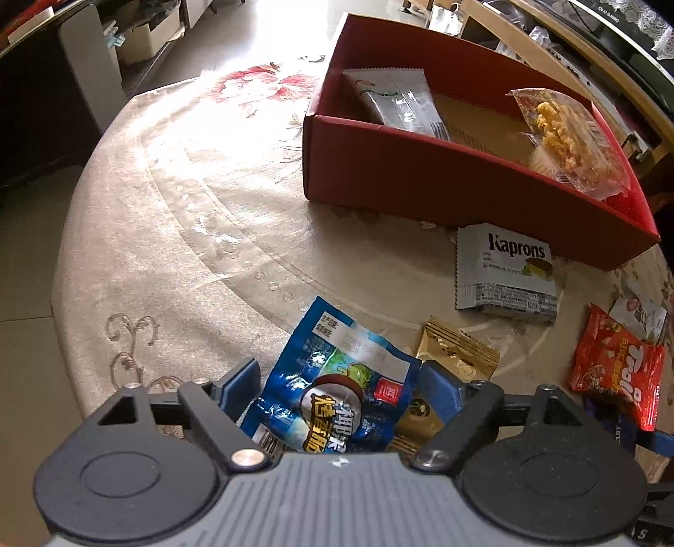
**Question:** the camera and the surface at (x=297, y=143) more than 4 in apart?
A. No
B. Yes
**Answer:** B

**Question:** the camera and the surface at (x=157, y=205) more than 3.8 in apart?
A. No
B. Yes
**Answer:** B

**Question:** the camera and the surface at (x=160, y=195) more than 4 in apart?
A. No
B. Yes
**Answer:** B

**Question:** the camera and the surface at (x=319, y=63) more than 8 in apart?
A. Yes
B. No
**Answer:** A

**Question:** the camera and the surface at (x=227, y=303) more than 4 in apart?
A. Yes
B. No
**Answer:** A

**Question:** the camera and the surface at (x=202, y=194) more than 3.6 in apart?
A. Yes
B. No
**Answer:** A

